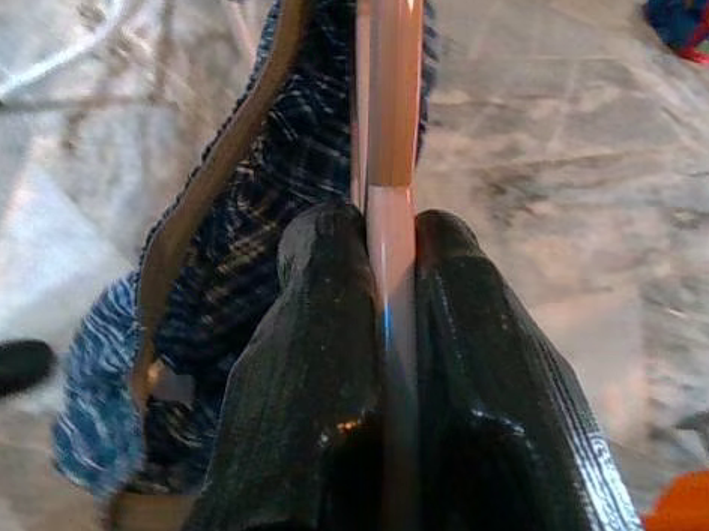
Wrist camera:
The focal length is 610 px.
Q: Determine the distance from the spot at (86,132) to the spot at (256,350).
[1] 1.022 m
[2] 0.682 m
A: 1
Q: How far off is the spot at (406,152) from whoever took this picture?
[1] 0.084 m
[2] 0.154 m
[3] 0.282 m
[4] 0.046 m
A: 1
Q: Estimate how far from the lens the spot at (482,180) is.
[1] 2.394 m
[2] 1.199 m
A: 2
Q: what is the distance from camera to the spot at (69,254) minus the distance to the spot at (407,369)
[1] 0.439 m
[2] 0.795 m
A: 2
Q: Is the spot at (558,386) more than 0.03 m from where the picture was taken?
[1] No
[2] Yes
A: 2
